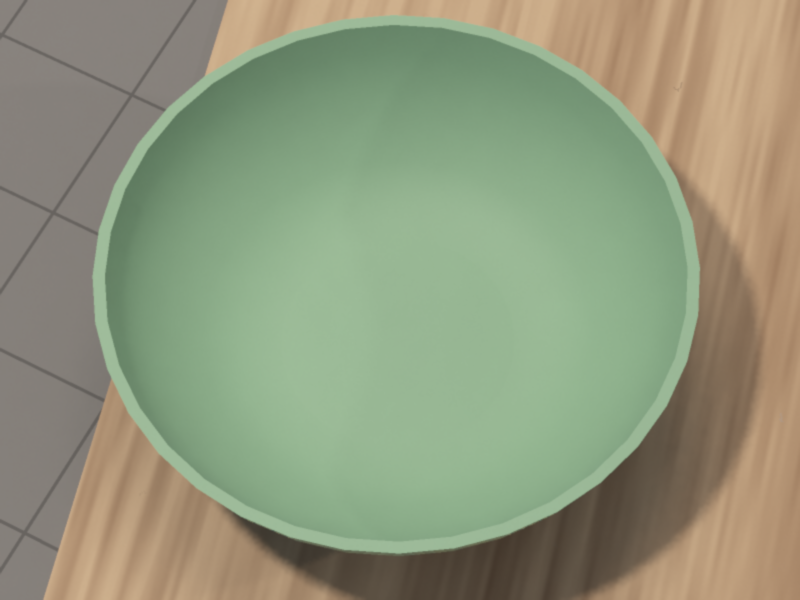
i need the depth for the bowl at (396, 284)
(Unit: cm) Tell me briefly.
Answer:
The depth is 80.0 centimetres.
Measure the bowl at (396, 284) to pixel (522, 186), straight line. (Unit: cm) Tell me briefly.
Answer:
Just about 4.2 centimetres.
Tell me the distance between the camera and pixel (109, 243). (Unit: cm) Tell me briefly.
Answer:
The camera is 76.4 centimetres from pixel (109, 243).
How far does pixel (527, 267) lie from the point of view of this shot? (Unit: cm) Tell me briefly.
Answer:
Looks like 80.2 centimetres.
What's the camera's distance to pixel (111, 145)? (Unit: cm) Tell me briefly.
Answer:
Close to 82.7 centimetres.
From this vantage point, how far off is pixel (523, 526)? (Unit: cm) Tell me briefly.
Answer:
The depth is 72.8 centimetres.
Distance of pixel (438, 330) from camera < 42 centimetres? Yes or no?
Answer:
No.
Distance from pixel (111, 145) to pixel (527, 267)? (Unit: cm) Tell me briefly.
Answer:
Roughly 11.8 centimetres.
